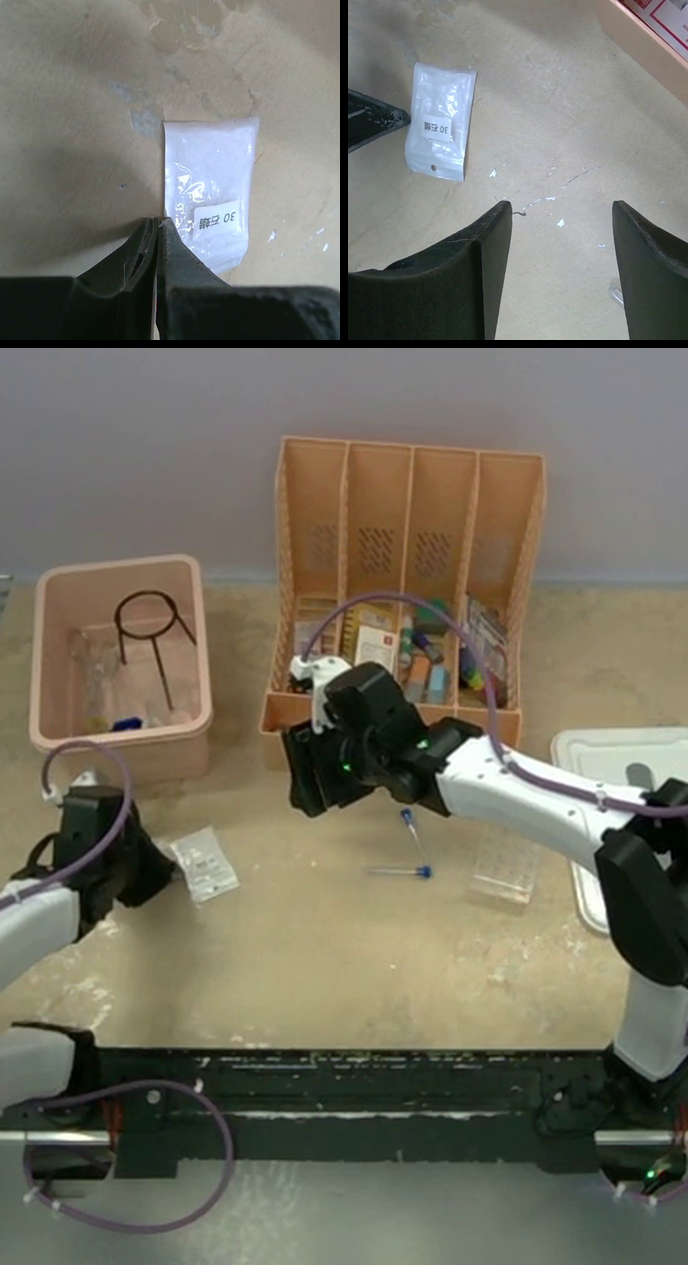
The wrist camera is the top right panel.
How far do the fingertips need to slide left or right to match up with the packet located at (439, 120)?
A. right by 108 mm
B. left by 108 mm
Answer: B.
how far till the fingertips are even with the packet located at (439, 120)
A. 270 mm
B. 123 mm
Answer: B.
